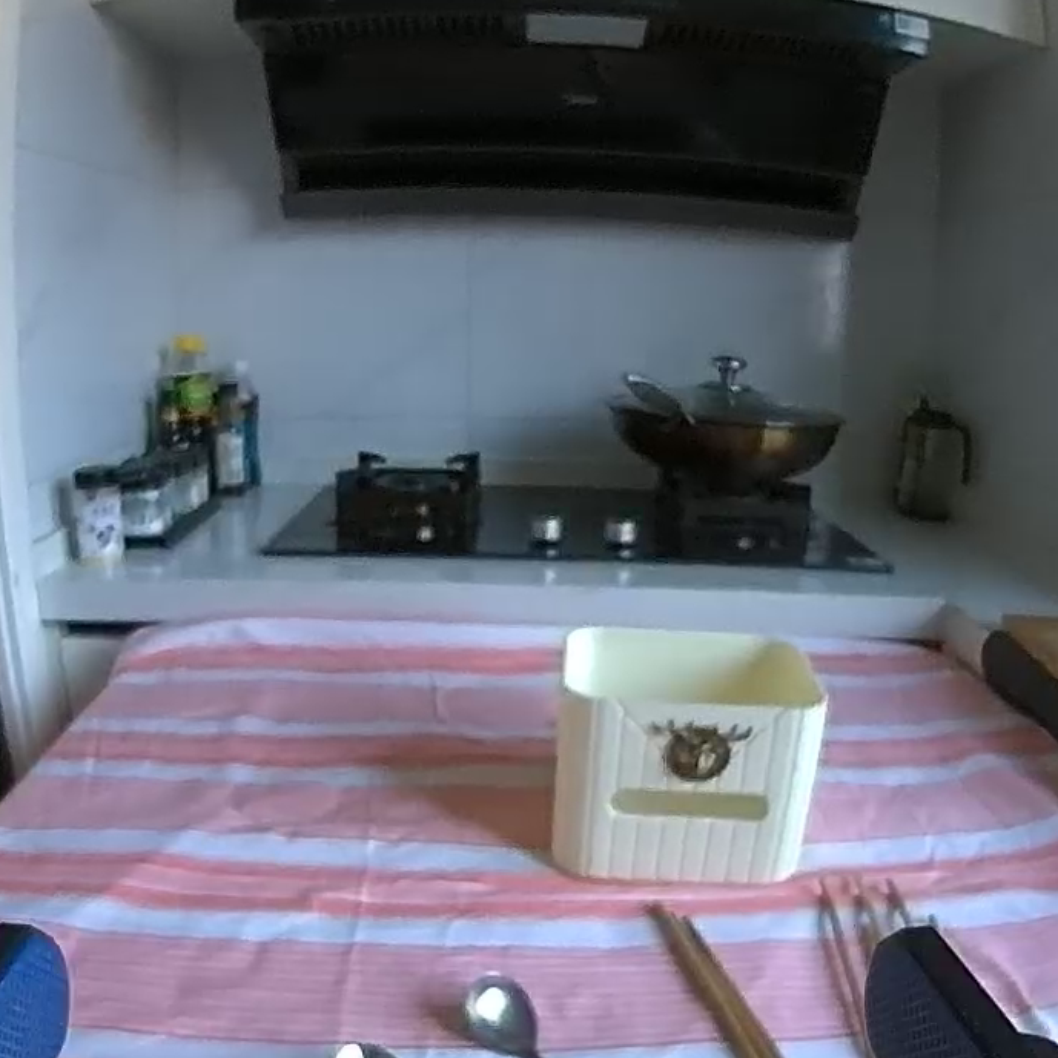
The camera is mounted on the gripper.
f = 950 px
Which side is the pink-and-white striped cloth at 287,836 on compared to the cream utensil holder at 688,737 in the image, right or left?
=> left
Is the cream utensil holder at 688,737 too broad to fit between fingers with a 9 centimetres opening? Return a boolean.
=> True
